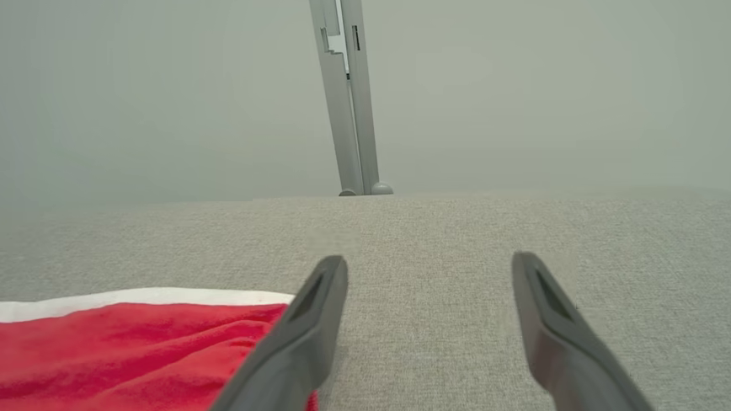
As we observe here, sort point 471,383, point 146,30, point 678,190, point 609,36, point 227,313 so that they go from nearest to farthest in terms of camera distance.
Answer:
point 471,383 < point 227,313 < point 678,190 < point 609,36 < point 146,30

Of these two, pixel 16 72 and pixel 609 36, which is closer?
pixel 609 36

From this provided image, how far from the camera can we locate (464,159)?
71.2cm

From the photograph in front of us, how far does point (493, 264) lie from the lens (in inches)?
11.68

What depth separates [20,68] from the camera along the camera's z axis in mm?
745

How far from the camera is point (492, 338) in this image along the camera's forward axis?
0.233m

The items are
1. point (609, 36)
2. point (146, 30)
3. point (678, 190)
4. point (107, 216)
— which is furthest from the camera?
point (146, 30)

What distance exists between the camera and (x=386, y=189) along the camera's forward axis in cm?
75.3

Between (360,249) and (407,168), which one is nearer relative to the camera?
(360,249)

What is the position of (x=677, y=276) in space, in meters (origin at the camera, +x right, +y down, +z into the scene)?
(0.219, 0.049, 0.264)

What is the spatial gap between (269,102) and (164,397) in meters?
0.589

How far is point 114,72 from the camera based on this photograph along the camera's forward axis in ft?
2.383

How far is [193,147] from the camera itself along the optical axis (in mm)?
767

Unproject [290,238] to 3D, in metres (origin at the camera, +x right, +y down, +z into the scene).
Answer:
(-0.062, 0.029, 0.364)

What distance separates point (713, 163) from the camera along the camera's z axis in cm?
63.9

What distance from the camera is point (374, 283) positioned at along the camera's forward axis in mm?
291

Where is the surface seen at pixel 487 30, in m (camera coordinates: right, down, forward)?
(0.182, -0.259, 0.616)

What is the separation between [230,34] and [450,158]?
0.394m

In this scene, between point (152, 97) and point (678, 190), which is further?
point (152, 97)

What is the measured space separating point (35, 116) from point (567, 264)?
891mm

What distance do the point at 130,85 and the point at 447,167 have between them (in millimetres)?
540

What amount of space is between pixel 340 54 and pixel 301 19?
0.072 m

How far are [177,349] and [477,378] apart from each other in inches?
6.02
